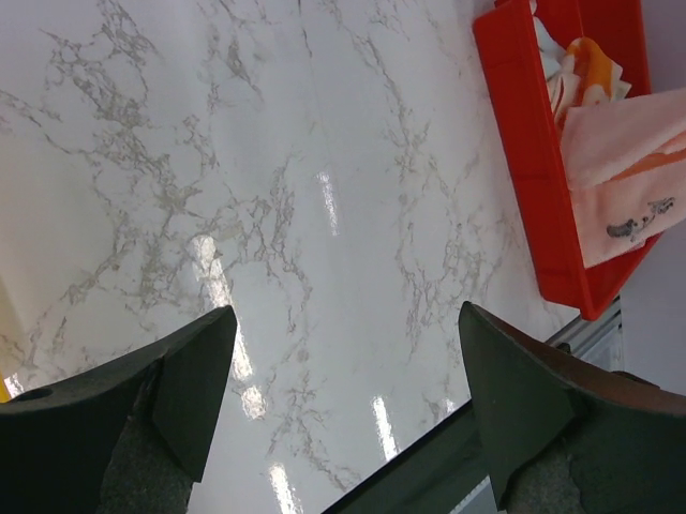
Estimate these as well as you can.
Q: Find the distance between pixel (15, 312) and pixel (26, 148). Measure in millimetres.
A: That's roughly 105 millimetres.
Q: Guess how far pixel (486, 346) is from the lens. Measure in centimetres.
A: Depth: 12.2 centimetres.
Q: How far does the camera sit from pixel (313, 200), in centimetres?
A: It's about 38.9 centimetres away.
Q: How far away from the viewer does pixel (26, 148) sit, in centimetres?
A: Estimated at 26.3 centimetres.
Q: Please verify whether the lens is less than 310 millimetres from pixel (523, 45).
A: No.
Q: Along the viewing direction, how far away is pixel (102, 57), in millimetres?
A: Estimated at 283 millimetres.
